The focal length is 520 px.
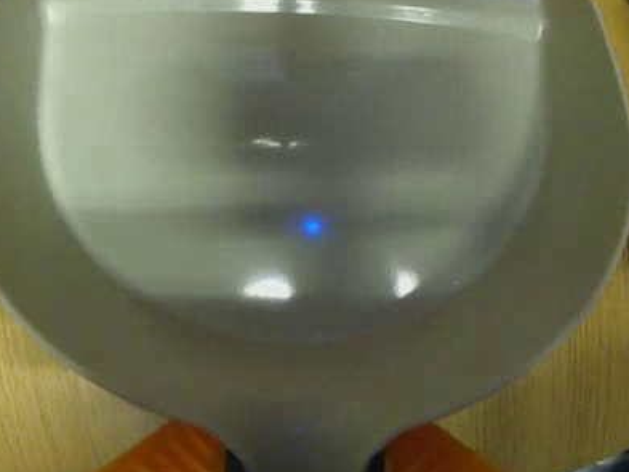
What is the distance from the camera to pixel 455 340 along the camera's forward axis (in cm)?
14.4

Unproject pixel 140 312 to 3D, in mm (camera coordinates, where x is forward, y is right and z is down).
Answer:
(148, -53, 28)

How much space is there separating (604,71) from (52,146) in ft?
0.631

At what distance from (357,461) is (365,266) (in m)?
0.072

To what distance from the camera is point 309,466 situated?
11.3 centimetres

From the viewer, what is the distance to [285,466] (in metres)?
0.113

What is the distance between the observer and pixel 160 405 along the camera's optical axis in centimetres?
11.9

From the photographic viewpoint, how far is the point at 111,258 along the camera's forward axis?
0.506 ft

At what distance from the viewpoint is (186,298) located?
15.5 cm

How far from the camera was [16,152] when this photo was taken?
0.467 feet

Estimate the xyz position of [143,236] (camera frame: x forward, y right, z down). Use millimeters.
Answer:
(157, -55, 1)

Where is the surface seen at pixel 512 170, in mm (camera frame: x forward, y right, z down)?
(167, 70, -25)

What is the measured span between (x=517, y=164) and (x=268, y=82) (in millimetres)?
93

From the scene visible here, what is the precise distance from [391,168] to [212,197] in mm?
60

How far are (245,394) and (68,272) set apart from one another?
6.7 centimetres

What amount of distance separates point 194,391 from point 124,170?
8.4cm

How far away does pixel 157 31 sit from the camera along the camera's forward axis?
155 mm

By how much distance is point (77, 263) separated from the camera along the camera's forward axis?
0.147 m
